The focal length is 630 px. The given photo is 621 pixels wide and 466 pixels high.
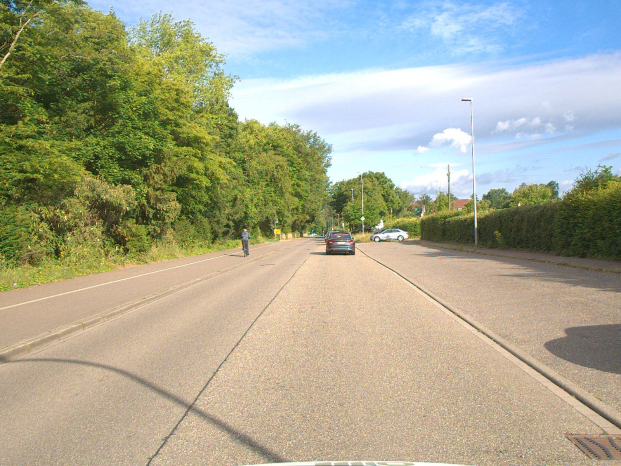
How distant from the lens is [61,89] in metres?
29.0

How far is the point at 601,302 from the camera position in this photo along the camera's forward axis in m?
11.7

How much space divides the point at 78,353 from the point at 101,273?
16529mm

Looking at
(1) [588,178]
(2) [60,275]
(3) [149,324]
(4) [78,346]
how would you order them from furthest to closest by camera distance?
1. (1) [588,178]
2. (2) [60,275]
3. (3) [149,324]
4. (4) [78,346]

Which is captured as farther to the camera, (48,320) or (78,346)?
(48,320)

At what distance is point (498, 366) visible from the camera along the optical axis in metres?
7.09

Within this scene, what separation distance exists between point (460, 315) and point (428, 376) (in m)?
4.95

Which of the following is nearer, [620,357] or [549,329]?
[620,357]

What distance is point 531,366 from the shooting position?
23.6 feet

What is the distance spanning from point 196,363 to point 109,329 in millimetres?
4260

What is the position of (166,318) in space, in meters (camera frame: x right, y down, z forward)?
(-2.66, 1.50, 11.68)

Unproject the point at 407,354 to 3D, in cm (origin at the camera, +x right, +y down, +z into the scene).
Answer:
(120, 143, 772)

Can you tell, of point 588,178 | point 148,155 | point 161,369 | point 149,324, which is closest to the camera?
point 161,369

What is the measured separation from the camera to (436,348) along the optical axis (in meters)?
8.05

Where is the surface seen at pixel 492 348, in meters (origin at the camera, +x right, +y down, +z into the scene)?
(2.39, 1.45, 8.16)

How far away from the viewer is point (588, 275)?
54.1 ft

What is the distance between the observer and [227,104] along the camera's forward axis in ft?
210

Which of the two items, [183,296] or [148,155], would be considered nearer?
[183,296]

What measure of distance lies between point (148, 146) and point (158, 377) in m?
24.7

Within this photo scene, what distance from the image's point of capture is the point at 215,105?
57.8 metres

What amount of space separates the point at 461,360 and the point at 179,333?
4418 mm

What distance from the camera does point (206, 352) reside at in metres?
7.88

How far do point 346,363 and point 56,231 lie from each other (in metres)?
20.4
